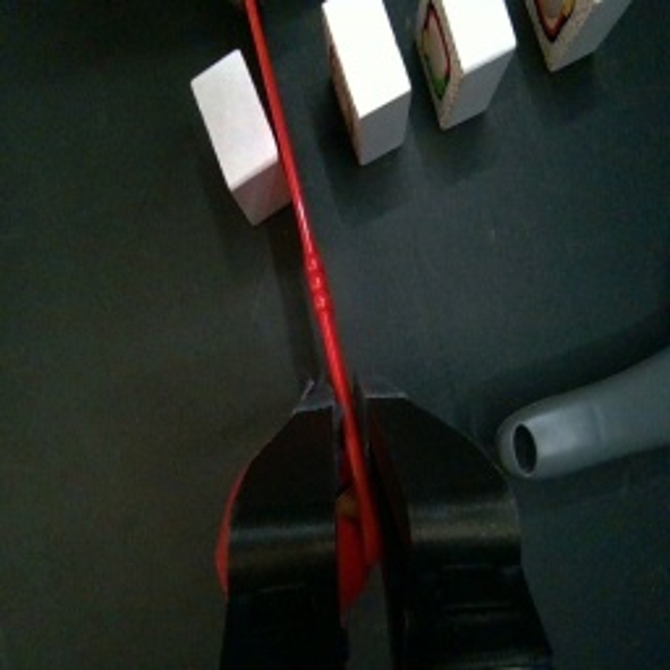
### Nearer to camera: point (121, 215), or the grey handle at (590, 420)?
grey handle at (590, 420)

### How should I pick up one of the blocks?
Grip it gently by two opposite sides.

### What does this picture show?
It shows a black gripper holding a thin red object above a dark surface, with several white blocks and a grey handle-like piece nearby.

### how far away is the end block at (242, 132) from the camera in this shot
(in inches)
5.6

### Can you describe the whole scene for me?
A black gripper is closed around a long, thin red object over a dark surface. Four white-topped blocks stand near the top, some with colourful pictures on their sides. A smooth grey piece with a hole in its end reaches in from the right.

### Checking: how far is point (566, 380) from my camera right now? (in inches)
6.7

